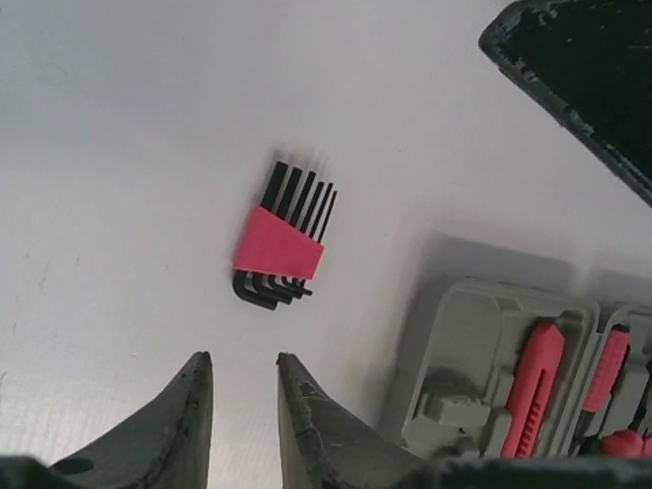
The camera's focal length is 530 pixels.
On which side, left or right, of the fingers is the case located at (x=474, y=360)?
Right
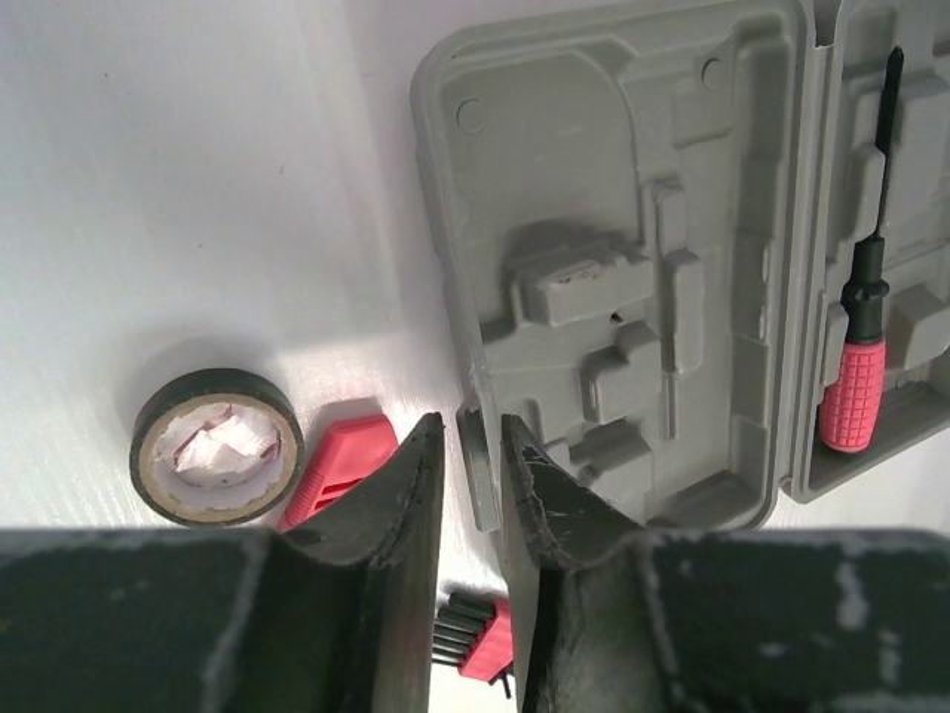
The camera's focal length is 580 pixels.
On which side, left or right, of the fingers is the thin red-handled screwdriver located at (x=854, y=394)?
Right
